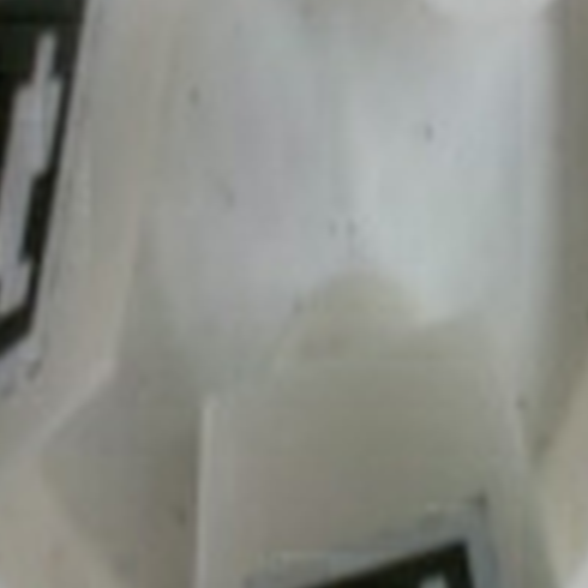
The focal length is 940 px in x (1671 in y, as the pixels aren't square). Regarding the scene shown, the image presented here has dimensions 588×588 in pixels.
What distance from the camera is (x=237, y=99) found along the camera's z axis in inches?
5.33

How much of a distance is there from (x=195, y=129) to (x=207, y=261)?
0.036 ft

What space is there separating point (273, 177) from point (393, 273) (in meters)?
0.020

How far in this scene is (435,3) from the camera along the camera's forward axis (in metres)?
0.124

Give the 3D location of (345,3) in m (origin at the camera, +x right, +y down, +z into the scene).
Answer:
(0.007, -0.023, 0.133)

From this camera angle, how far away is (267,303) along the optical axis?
13.0 cm

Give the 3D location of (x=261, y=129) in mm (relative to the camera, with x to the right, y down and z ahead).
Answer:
(-5, -13, 136)

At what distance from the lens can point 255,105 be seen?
0.136 meters

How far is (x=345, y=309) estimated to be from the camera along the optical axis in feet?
0.414

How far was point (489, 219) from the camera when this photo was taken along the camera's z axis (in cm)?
13.1

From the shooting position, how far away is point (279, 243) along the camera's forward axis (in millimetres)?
134

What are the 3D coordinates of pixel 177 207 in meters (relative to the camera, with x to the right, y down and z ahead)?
(-0.017, -0.007, 0.137)

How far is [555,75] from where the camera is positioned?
5.20 inches

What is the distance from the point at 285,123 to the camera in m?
0.136
